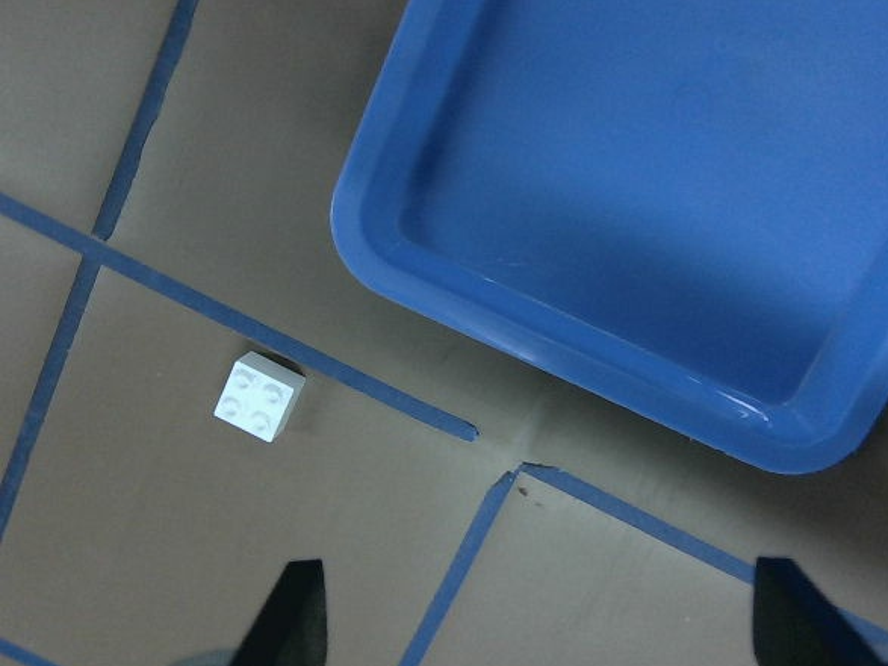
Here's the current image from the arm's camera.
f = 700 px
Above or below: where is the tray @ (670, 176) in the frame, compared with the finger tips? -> above
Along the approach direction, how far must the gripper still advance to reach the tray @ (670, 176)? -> approximately 186 millimetres
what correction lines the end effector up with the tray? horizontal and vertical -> right: 73 millimetres, up: 104 millimetres
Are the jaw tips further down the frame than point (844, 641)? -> no
